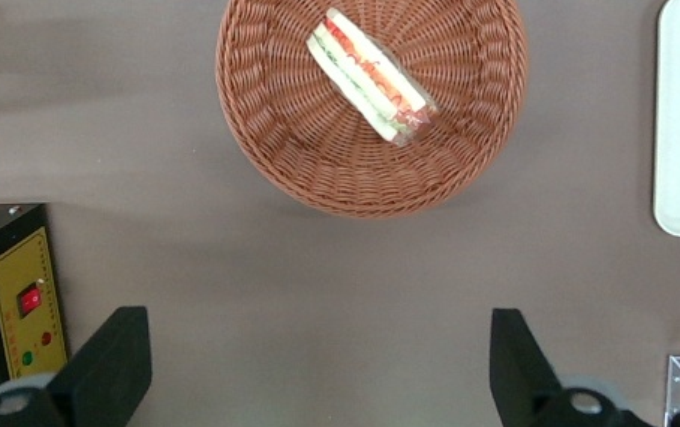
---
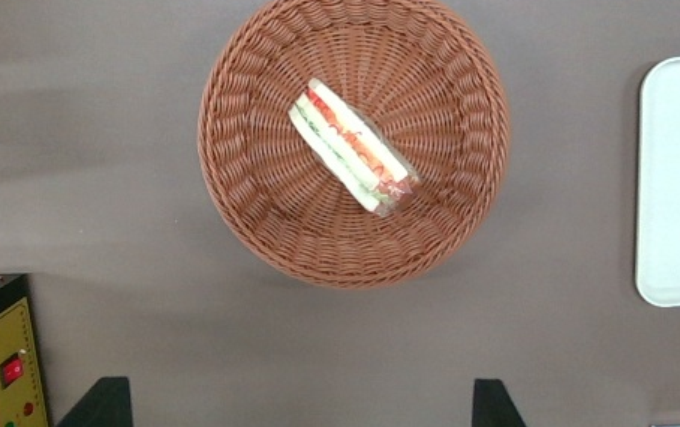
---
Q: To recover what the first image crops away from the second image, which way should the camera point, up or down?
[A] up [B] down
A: [A]
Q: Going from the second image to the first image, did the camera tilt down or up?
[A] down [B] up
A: [A]
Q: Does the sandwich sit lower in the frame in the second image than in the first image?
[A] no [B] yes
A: [B]
